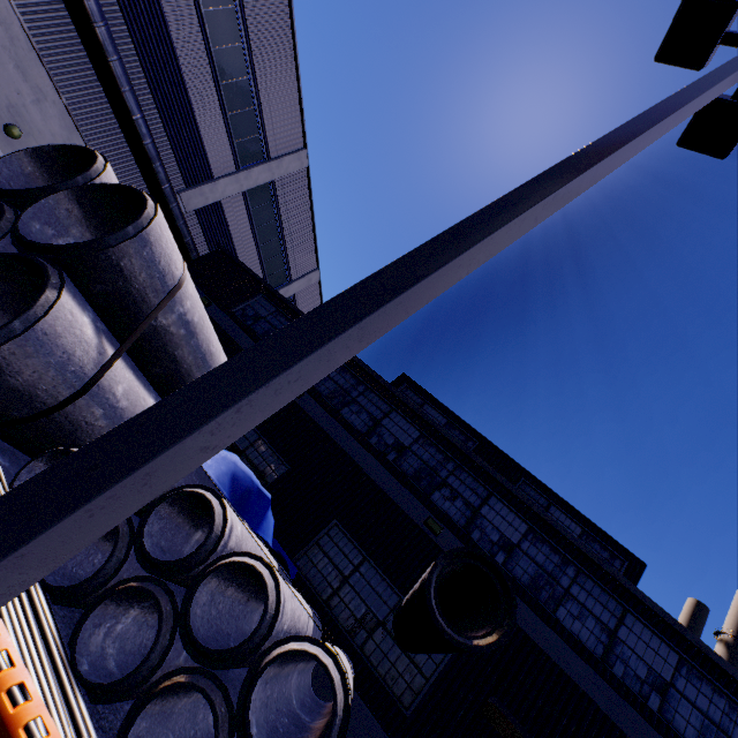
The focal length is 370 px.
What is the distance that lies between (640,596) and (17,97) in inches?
918

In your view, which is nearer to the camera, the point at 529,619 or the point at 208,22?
the point at 529,619

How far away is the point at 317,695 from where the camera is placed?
7.75 metres

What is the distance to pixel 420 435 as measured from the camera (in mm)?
11703

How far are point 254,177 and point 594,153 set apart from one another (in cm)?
2033

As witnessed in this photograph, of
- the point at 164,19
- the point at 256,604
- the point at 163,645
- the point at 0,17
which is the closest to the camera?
the point at 163,645

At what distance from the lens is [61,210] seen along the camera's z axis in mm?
6219

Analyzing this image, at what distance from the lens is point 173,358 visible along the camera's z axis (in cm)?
728

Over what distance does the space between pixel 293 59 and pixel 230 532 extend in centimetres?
2108

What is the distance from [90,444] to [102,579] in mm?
4209

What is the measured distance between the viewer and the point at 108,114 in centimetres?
1394

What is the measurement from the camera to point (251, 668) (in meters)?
3.62

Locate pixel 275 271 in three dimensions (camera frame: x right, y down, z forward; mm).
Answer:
(-6204, -6432, 24359)

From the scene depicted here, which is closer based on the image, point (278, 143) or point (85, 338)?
point (85, 338)

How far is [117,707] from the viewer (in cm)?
373

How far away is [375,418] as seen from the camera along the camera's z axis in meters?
12.1

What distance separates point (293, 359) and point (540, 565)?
35.3 feet

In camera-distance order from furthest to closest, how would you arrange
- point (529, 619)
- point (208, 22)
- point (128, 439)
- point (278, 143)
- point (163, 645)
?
point (278, 143)
point (208, 22)
point (529, 619)
point (163, 645)
point (128, 439)

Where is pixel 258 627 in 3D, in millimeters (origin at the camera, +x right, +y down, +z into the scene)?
(-1113, 2617, 3730)

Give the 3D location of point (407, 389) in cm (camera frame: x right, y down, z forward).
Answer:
(172, 90, 1645)

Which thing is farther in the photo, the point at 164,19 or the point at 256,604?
the point at 164,19

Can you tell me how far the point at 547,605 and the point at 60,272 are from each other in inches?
462

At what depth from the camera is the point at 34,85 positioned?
1221 centimetres
